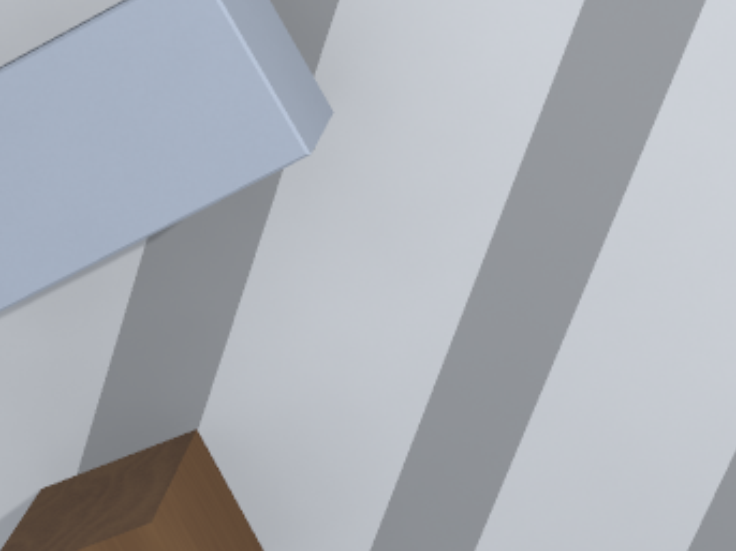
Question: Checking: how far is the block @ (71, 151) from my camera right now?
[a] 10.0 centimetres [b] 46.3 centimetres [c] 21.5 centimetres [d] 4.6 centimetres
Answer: [c] 21.5 centimetres

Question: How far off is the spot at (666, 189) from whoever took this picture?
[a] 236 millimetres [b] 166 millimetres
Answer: [a] 236 millimetres

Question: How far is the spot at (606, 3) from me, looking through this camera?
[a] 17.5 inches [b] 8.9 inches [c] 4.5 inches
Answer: [b] 8.9 inches

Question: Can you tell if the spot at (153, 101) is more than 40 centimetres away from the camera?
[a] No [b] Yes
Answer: [a] No

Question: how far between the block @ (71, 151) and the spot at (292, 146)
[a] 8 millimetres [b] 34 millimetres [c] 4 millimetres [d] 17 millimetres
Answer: [b] 34 millimetres

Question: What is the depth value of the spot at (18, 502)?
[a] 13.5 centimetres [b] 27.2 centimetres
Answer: [b] 27.2 centimetres

